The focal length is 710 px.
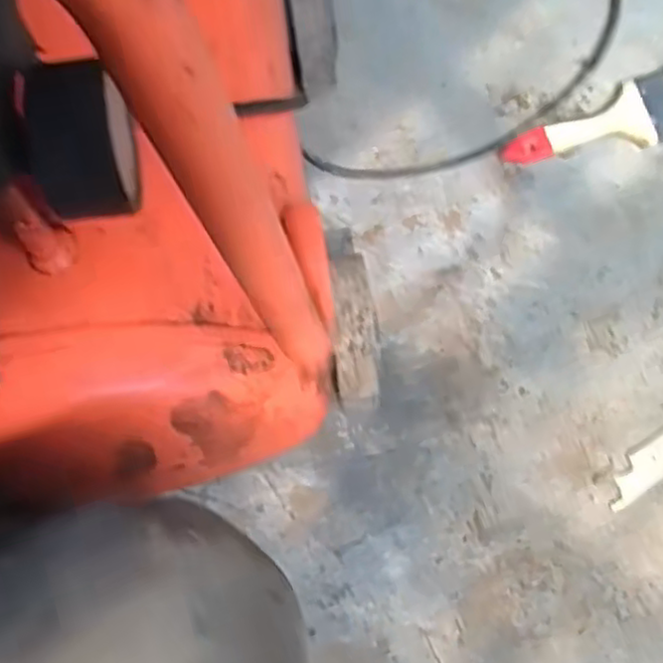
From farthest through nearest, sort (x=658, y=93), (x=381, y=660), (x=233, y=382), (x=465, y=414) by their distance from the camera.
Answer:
(x=658, y=93) > (x=465, y=414) > (x=381, y=660) > (x=233, y=382)

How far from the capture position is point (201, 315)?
32.9cm

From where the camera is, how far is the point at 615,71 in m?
0.656

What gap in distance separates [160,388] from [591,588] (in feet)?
1.309

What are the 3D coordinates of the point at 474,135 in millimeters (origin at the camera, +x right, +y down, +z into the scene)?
(126, -171, 643)

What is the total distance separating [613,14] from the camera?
2.198ft

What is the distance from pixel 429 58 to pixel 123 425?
1.602ft

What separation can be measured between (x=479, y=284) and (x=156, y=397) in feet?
1.191

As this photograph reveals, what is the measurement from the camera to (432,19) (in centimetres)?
68.3

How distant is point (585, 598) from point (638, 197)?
1.127 ft

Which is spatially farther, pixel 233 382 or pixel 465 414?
pixel 465 414

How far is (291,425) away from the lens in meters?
0.378

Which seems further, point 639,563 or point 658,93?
point 658,93

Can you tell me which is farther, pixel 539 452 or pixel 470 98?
pixel 470 98

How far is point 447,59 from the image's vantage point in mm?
665

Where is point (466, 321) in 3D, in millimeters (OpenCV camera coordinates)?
(114, -7, 599)

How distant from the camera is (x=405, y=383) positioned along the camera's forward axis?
0.585 meters

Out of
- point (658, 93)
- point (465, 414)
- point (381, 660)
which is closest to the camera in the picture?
point (381, 660)

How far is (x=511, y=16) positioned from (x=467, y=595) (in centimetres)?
51.8

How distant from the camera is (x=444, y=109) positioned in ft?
2.131

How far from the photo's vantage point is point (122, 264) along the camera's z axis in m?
0.324

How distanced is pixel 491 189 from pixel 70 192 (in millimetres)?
454

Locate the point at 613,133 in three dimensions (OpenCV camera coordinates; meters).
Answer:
(0.247, -0.171, 0.638)
